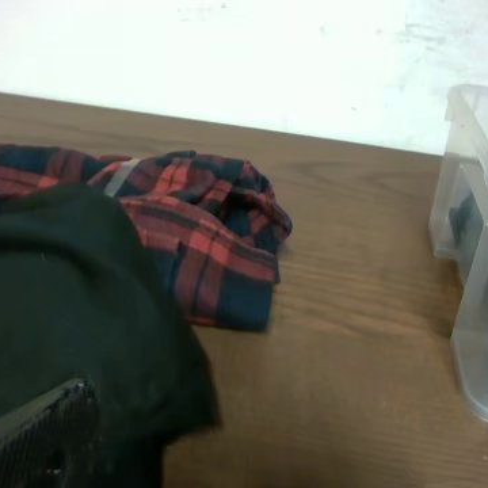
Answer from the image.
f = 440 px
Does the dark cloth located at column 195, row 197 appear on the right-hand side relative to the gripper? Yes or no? no
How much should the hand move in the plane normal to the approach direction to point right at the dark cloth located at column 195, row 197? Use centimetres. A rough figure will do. 8 left; 4 down
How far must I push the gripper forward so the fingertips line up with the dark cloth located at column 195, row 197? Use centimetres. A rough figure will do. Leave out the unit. 25
